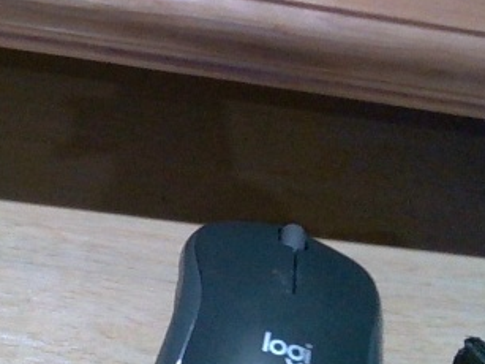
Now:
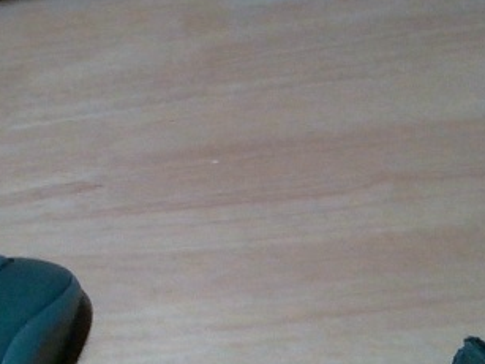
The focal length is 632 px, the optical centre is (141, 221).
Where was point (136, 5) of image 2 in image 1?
out of view
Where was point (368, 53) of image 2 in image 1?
out of view
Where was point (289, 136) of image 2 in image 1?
out of view
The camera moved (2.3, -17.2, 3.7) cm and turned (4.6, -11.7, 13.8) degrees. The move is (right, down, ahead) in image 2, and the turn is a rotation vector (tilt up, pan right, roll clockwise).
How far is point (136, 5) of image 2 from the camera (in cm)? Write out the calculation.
In image 1: out of view, so can't triangulate
Estimated depth ≈ 44.4 cm
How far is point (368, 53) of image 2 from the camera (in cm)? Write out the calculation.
In image 1: out of view, so can't triangulate
Estimated depth ≈ 34.2 cm
